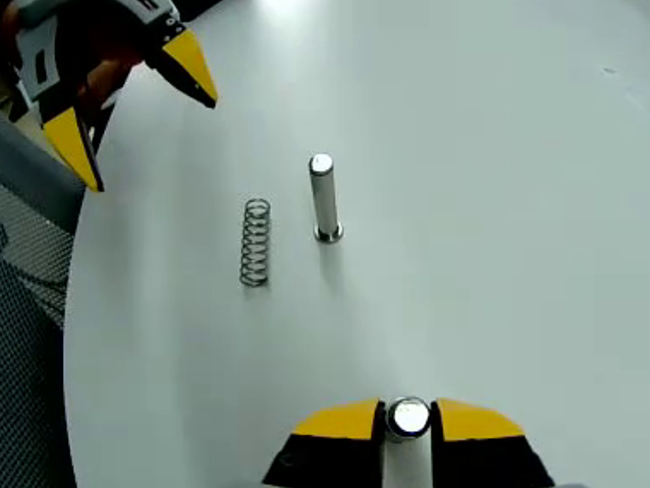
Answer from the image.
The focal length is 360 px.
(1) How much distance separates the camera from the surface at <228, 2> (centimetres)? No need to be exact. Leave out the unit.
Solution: 46
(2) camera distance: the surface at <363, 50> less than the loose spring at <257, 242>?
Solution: Nope.
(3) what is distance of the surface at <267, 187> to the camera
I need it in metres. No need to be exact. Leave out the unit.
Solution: 0.24
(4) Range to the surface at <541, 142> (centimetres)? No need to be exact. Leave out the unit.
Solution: 24
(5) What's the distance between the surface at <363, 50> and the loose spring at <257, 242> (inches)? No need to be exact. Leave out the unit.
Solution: 9
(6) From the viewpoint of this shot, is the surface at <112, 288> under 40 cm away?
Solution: Yep.
